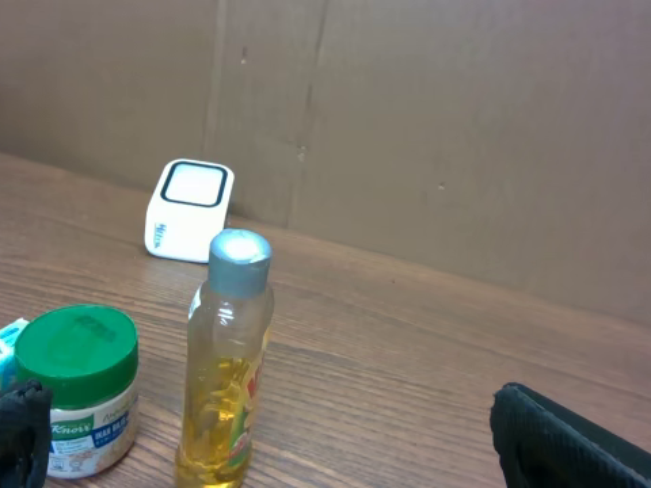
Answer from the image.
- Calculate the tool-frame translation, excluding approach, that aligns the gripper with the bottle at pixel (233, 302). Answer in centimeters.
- The gripper should go 2.4 centimeters left and 4.6 centimeters down.
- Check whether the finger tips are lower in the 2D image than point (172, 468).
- No.
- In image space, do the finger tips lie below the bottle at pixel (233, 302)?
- Yes.
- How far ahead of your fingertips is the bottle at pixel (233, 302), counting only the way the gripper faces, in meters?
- Close to 0.113 meters.
